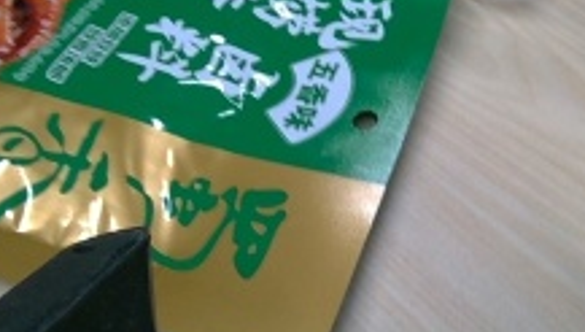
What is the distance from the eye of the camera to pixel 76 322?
6.9 cm

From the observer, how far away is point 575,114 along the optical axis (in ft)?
0.605

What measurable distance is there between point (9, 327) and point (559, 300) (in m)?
0.131

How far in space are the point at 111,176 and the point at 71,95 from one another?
34mm

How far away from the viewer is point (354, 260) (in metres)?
0.155

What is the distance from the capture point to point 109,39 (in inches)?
8.20

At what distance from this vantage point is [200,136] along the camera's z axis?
0.604 feet

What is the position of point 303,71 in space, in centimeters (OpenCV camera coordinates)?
(0.4, -3.1, 19.8)

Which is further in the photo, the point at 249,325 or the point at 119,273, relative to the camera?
the point at 249,325

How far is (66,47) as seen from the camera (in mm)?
207

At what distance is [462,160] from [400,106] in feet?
0.085

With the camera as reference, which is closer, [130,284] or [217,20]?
[130,284]

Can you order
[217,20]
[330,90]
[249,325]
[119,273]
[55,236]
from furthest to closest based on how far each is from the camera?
1. [217,20]
2. [330,90]
3. [55,236]
4. [249,325]
5. [119,273]

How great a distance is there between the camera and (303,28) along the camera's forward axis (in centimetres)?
21.1

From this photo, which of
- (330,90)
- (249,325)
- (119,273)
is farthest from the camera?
(330,90)

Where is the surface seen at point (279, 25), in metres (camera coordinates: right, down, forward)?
(-0.004, -0.049, 0.212)

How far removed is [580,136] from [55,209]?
16.1 cm

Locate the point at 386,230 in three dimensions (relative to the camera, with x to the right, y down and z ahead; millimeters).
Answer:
(27, 19, 165)

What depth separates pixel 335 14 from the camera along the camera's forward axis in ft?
0.699

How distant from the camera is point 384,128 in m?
0.180

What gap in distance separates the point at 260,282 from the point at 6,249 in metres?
0.072

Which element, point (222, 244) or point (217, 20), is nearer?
point (222, 244)

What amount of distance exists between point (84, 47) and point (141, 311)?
14.4 centimetres
